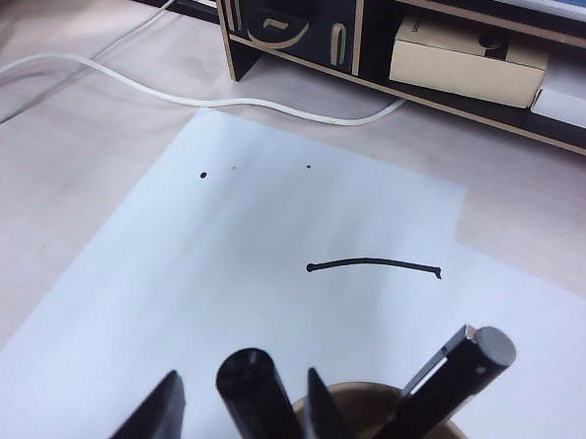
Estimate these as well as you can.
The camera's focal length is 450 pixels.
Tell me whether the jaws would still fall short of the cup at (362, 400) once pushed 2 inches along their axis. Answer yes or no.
No.
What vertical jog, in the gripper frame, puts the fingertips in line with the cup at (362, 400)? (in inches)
2.1 down
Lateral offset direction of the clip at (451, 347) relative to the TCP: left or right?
right
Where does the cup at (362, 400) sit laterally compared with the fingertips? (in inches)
1.3 right
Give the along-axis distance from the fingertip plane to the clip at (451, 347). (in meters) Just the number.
0.020
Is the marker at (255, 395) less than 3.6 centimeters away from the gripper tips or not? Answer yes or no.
Yes.
